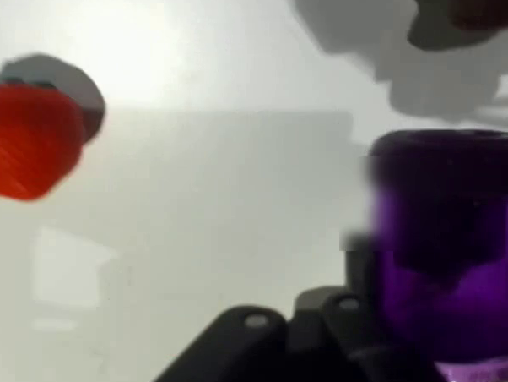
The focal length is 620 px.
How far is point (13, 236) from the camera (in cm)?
28.3
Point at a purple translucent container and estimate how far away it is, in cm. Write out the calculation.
Location: (457, 177)
Opposite edges: (458, 130), (458, 368)
Apparent size = 368 - 130 = 238 px
Physical size ≈ 5.5 cm
Distance from the camera = focal length · physical size / apparent size = 620 · 5.5 / 238 = 14.3 cm
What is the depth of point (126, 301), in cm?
30.8
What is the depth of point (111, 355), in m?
0.322
